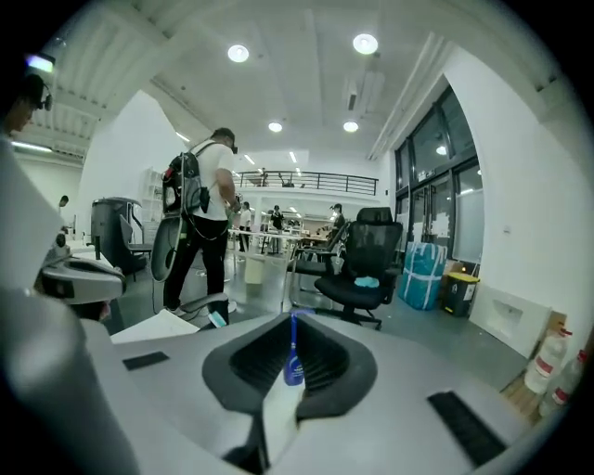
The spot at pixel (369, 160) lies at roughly 497.7 centimeters from the camera.
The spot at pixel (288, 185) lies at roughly 563.5 centimeters from the camera.
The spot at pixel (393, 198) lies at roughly 408.8 centimeters from the camera.
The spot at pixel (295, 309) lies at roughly 141.5 centimeters from the camera.
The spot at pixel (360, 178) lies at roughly 511.7 centimeters from the camera.
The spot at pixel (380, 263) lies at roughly 109.7 centimeters from the camera.
